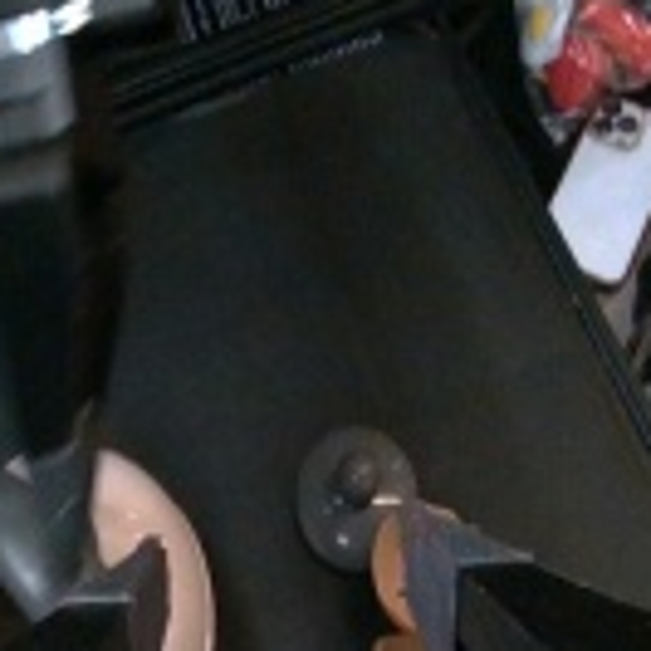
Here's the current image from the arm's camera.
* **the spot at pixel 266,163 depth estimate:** 48.2 cm
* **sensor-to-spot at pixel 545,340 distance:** 42.5 cm
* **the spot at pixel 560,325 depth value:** 42.8 cm
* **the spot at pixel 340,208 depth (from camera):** 46.6 cm
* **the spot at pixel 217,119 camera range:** 49.8 cm
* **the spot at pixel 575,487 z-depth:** 38.6 cm
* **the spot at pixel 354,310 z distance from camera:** 43.4 cm
